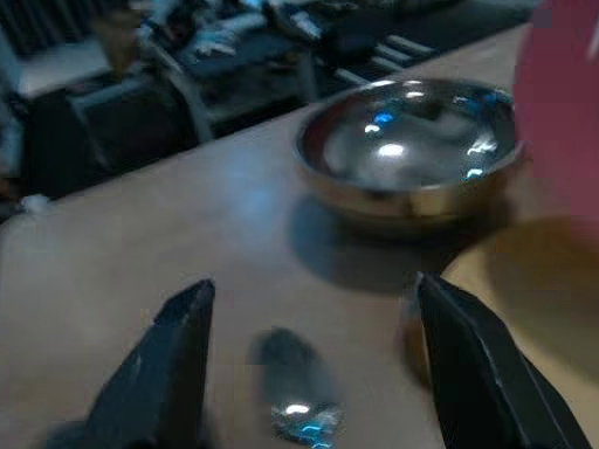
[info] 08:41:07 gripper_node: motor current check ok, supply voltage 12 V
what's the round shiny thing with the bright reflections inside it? it's a bowl.
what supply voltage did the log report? the log reported a supply voltage of 12 V.
Of the spot at pixel (521, 442) and the spot at pixel (482, 136), which is a longer way from the camera? The spot at pixel (482, 136).
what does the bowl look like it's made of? it looks like it's made of metal.
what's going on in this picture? a gripper's two dark fingers are reaching over a table with a shiny bowl, a small shiny object and some partly visible pink and yellowish items on it.
Give me the direct distance from the point located at (300, 398) to the spot at pixel (264, 220). Around 155 mm.
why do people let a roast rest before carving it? resting helps the meat hold on to its juices when it's cut.
distance from camera to the point located at (300, 398)? Around 235 mm.
Camera distance of the spot at pixel (264, 220)? Around 359 mm.
